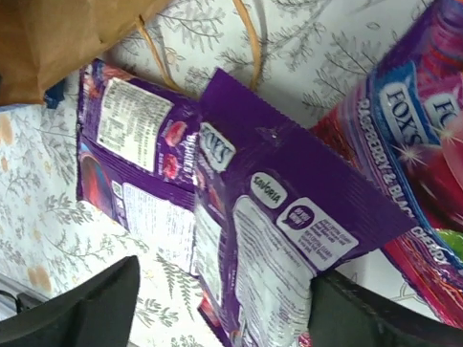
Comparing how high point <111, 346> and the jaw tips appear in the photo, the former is lower.
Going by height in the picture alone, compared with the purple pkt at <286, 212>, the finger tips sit lower.
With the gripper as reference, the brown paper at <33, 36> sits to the left.
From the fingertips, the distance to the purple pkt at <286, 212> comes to 3.4 centimetres.
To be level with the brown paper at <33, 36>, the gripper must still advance 22.3 centimetres.
